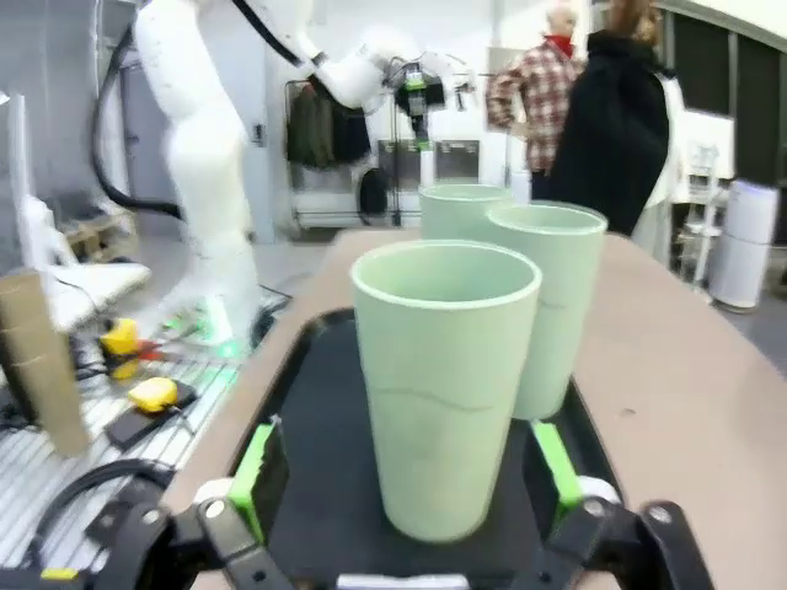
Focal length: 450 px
**Question:** Considering only the image's vertical axis, to reach the tray cup @ (444, 306), which way does the placed cup @ (455, 209) need to move?
**Answer:** Down

**Question:** Against the placed cup @ (455, 209), is the tray cup @ (444, 306) nearer to or farther from the camera? Reply closer or farther.
**Answer:** Closer

**Question:** Is the tray cup @ (444, 306) narrow enough to fit between gripper fingers opened all the way to 5.6 cm? Return a boolean.
**Answer:** False

